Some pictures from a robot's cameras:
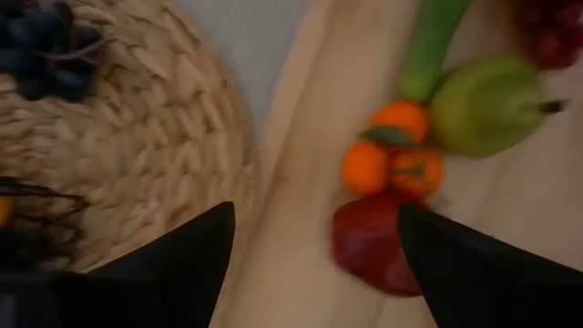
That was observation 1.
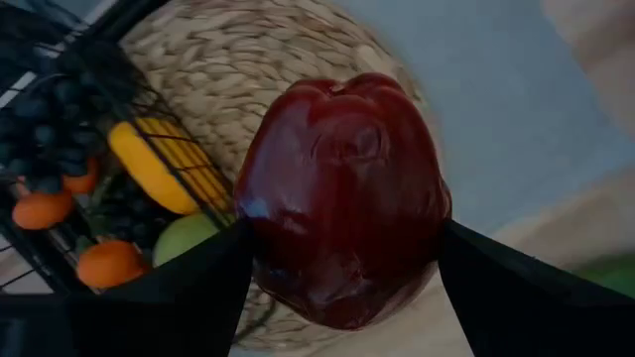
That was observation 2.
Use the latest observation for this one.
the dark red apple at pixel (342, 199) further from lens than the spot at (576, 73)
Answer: nope
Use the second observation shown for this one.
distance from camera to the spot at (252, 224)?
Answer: around 101 millimetres
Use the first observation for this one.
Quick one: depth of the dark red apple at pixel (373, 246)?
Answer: around 204 millimetres
